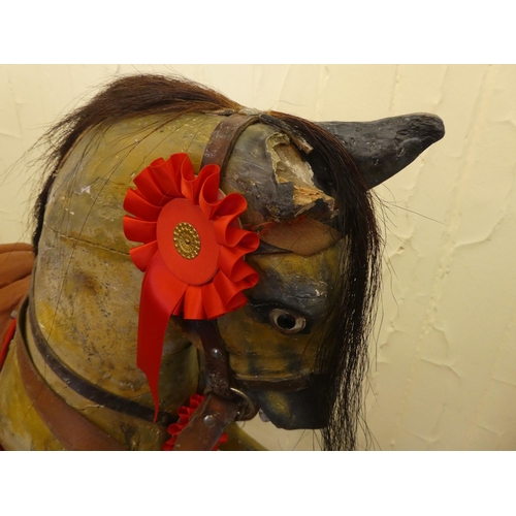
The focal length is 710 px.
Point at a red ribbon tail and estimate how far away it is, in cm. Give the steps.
Location: (156, 318)
Edge pixels: (154, 419), (158, 252)
Size in pixels = √((158 - 154)² + (419 - 252)²) = 167 px
Physical size ≈ 10.4 cm
Distance from the camera = focal length × physical size / size in pixels = 710 × 10.4 / 167 = 44.2 cm
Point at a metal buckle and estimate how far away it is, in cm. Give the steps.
Location: (248, 406)
Edge pixels: (233, 387), (251, 418)
Size in pixels = √((251 - 233)² + (418 - 387)²) = 36 px
Physical size ≈ 2.6 cm
Distance from the camera = focal length × physical size / size in pixels = 710 × 2.6 / 36 = 51.3 cm
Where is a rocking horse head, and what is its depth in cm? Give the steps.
Location: (211, 261)
Edge pixels: (31, 345), (443, 131)
Size in pixels = √((443 - 31)² + (345 - 131)²) = 464 px
Physical size ≈ 30.0 cm
Distance from the camera = focal length × physical size / size in pixels = 710 × 30.0 / 464 = 45.9 cm
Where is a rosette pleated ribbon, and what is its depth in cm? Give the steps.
Location: (184, 252)
Edge pixels: (157, 413), (188, 157)
Size in pixels = √((188 - 157)² + (413 - 157)²) = 258 px
Physical size ≈ 15.8 cm
Distance from the camera = focal length × physical size / size in pixels = 710 × 15.8 / 258 = 43.5 cm
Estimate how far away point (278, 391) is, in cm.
48.6
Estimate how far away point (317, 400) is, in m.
0.500
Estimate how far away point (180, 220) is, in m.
0.439
